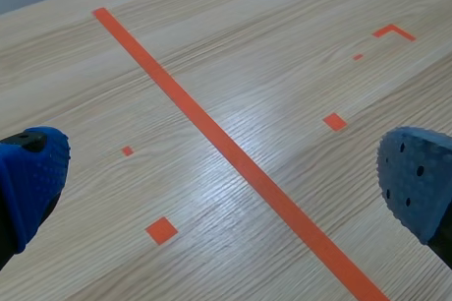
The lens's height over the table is 12.1 in.
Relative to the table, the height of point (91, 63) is 0.0 in.
